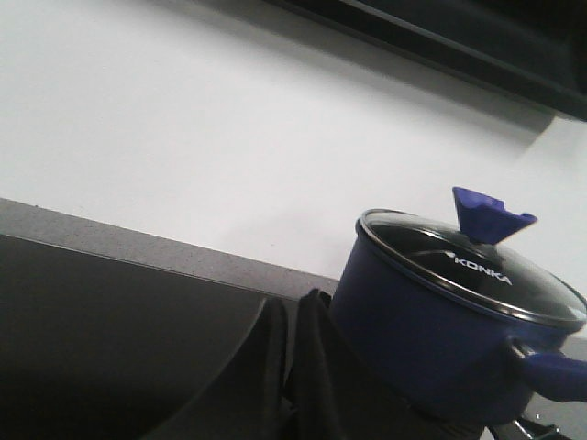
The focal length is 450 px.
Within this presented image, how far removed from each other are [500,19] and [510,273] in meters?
0.363

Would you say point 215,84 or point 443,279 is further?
point 215,84

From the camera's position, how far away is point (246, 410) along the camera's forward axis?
62 millimetres

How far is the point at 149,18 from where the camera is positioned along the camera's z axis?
1.632ft

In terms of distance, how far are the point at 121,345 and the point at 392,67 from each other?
1.398ft

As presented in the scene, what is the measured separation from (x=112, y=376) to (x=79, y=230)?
24.3 cm

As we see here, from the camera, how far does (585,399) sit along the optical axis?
8.90 inches

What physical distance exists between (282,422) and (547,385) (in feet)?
0.701

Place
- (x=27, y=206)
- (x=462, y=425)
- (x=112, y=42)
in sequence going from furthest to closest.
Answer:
1. (x=27, y=206)
2. (x=112, y=42)
3. (x=462, y=425)

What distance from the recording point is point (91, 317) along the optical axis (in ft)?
1.249

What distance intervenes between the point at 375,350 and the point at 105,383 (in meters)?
0.188

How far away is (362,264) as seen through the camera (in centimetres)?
32.6

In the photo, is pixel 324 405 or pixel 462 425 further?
pixel 462 425

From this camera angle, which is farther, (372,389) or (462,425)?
(462,425)

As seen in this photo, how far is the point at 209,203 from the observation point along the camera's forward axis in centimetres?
56.9

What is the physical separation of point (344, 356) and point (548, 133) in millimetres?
639

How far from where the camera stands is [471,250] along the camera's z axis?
0.315 metres

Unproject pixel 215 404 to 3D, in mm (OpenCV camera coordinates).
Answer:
(-11, 28, 63)

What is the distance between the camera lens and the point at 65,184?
53.7 centimetres

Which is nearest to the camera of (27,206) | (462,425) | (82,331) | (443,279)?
(443,279)

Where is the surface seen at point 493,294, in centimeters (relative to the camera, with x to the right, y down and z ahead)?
(11.8, 5.5, 26.9)

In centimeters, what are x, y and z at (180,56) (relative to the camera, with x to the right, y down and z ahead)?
(-12.9, -16.4, 51.3)

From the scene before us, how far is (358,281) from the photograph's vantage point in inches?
12.99
